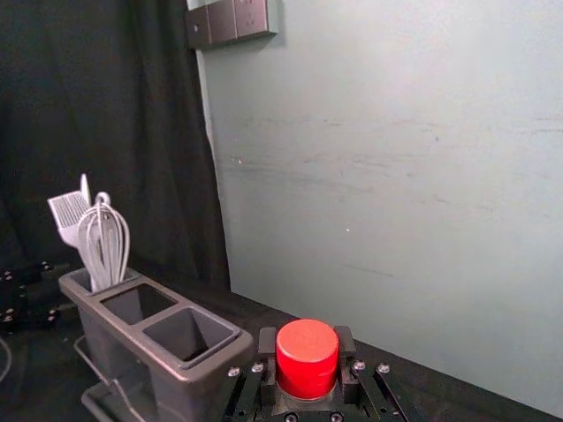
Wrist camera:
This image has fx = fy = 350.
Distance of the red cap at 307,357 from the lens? 12.5cm
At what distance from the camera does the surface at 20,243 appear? 79.1cm
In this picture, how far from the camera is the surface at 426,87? 62.2cm
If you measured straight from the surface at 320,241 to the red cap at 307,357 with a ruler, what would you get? 74.0cm
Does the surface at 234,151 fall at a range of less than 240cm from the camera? yes
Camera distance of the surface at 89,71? 80.4cm
